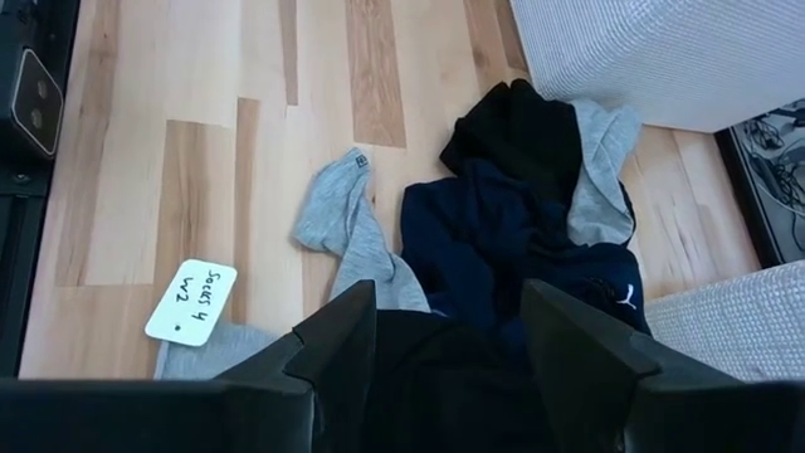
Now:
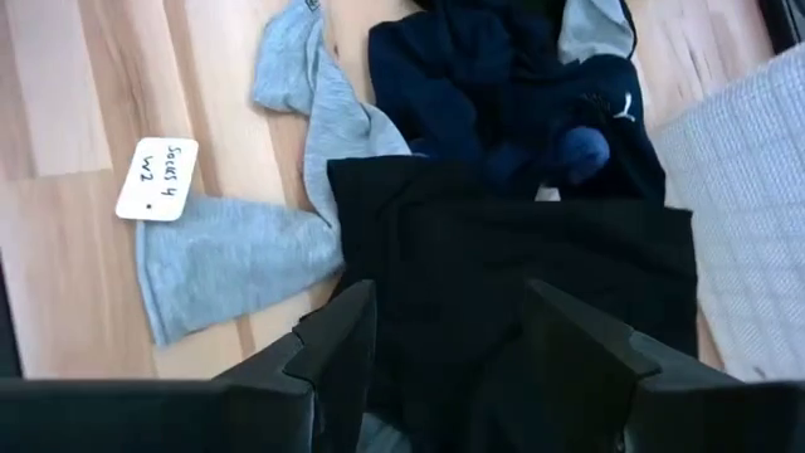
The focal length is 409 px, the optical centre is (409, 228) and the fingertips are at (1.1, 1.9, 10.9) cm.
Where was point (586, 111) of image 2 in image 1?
[593, 294]
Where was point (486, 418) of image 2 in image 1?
out of view
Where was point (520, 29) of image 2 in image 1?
[539, 211]
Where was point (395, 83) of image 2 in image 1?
[423, 240]
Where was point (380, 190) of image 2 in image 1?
[400, 342]
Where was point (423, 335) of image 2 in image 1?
out of view
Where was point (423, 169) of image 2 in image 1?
[440, 328]
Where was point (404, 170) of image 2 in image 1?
[422, 322]
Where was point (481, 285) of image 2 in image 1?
out of view
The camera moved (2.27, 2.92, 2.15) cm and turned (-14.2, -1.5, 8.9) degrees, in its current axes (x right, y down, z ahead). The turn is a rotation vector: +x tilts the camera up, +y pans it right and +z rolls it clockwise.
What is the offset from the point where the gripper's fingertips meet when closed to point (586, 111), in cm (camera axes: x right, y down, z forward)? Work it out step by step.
In image 1: (593, 294)
Lens distortion: small
With the camera's turn undone = (593, 294) rotated by (14.2, 1.5, -8.9) degrees = (606, 162)
Parallax in y = 162 − 111 = 51 px
Pixels from centre = 162 − 228 = -66 px
Depth = (focal length × move down − pixels from centre × move ahead) ÷ parallax = (409 × 2.92 − (-66) × 2.15) ÷ 51 = (1194.28 − (-141.9)) ÷ 51 = 1336.18 ÷ 51 = 26.2 cm
Right of the camera = (x − centre x) × depth ÷ focal length = (586 − 409) × 26.2 ÷ 409 = 11.3 cm
Down from the camera = (y − centre y) × depth ÷ focal length = (111 − 228) × 26.2 ÷ 409 = -7.5 cm
From the fingertips = (right, down, depth) − fingertips = (11.3, -7.5, 26.2) − (1.1, 1.9, 10.9) = (10.2, -9.4, 15.3) cm
Between the fingers? no
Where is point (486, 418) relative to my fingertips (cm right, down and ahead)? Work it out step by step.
In image 1: out of view, so can't triangulate
Depth by eye ≈ 19.2 cm
Right of the camera = (x − centre x) × depth ÷ focal length = (486 − 409) × 19.2 ÷ 409 = 3.6 cm
Down from the camera = (y − centre y) × depth ÷ focal length = (418 − 228) × 19.2 ÷ 409 = 8.9 cm
From the fingertips = (right, down, depth) − fingertips = (3.6, 8.9, 19.2) − (1.1, 1.9, 10.9) = (2.5, 7.0, 8.3) cm
Between the fingers? no
